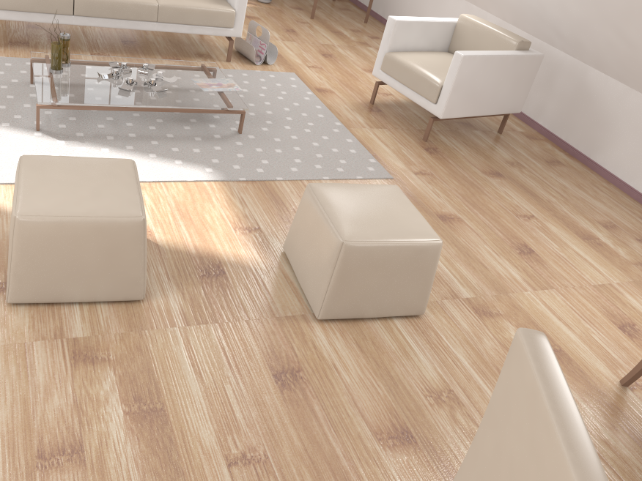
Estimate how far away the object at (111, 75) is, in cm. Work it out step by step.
Endpoints: (97, 73), (120, 73)
Actual span ~ 13.6 cm
Span in the image = 120 - 97 = 23 px
Focal length ~ 650 px
Distance from the camera = focal length * actual span / span in the image = 650 * 13.6 / 23 = 384.3 cm
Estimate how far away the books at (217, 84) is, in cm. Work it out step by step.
Endpoints: (195, 84), (237, 84)
Actual span ~ 26.0 cm
Span in the image = 237 - 195 = 42 px
Distance from the camera = focal length * actual span / span in the image = 650 * 26.0 / 42 = 402.4 cm
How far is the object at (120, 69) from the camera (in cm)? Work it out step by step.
Endpoints: (111, 69), (131, 69)
Actual span ~ 12.2 cm
Span in the image = 131 - 111 = 20 px
Distance from the camera = focal length * actual span / span in the image = 650 * 12.2 / 20 = 396.5 cm
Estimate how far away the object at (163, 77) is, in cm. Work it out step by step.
Endpoints: (153, 73), (176, 80)
Actual span ~ 14.6 cm
Span in the image = sqrt((176 - 153)**2 + (80 - 73)**2) = 24 px
Distance from the camera = focal length * actual span / span in the image = 650 * 14.6 / 24 = 395.4 cm
